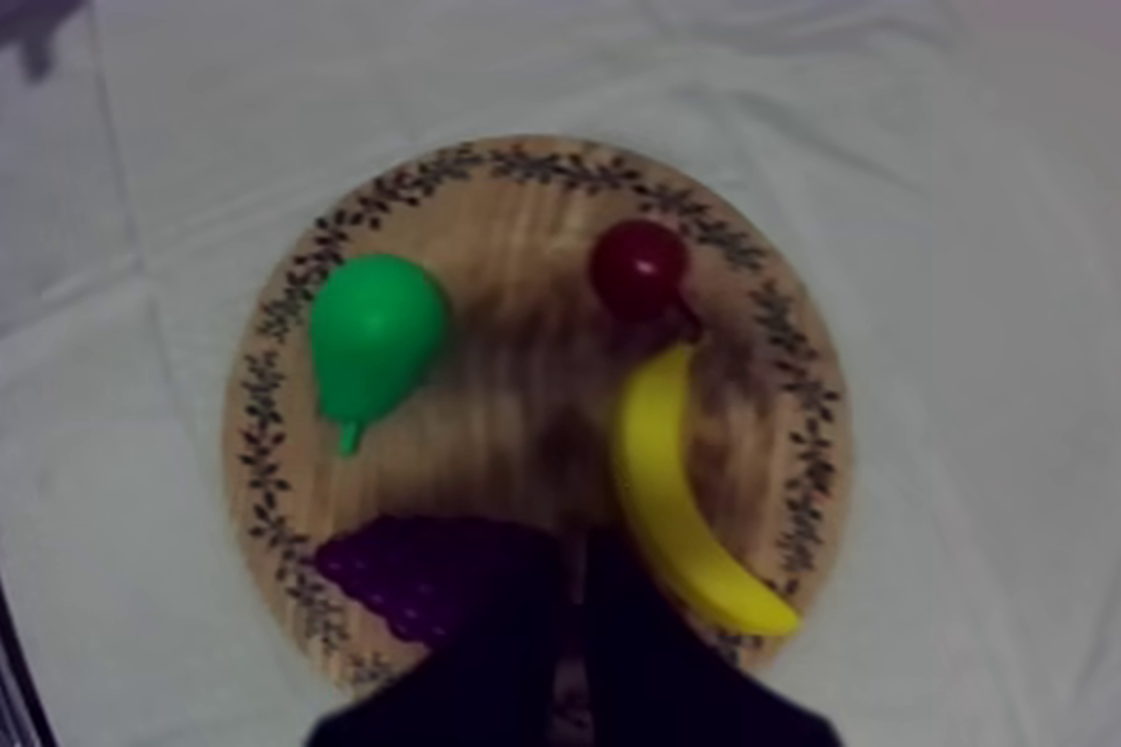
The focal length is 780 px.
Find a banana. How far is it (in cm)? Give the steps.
Pixel: (680, 507)
Endpoints: (632, 373), (740, 634)
Size in the image = sqrt((740 - 632)^2 + (634 - 373)^2) = 282 px
True size: about 12.7 cm
Depth = focal length * true size / size in the image = 780 * 12.7 / 282 = 35.1 cm
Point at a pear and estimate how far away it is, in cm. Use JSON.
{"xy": [376, 328], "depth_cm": 31.5}
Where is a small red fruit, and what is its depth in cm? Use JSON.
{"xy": [637, 265], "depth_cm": 34.3}
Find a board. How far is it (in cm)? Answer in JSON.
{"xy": [509, 358], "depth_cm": 37.0}
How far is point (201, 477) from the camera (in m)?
0.343
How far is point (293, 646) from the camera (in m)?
0.332
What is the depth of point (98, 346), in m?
0.349
